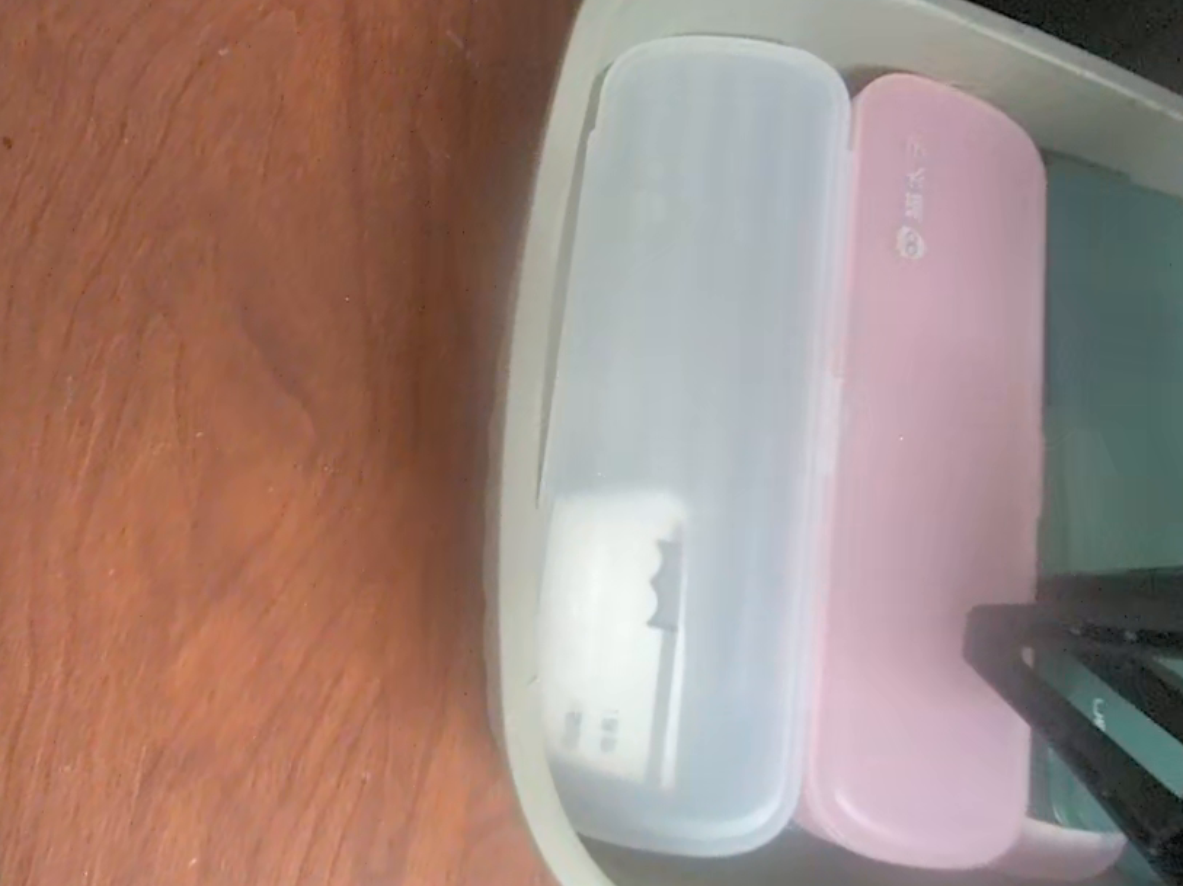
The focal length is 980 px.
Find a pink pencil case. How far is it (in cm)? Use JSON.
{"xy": [914, 741], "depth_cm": 27.3}
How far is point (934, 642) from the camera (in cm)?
28.1
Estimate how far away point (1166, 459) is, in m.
0.320
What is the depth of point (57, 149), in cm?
25.5
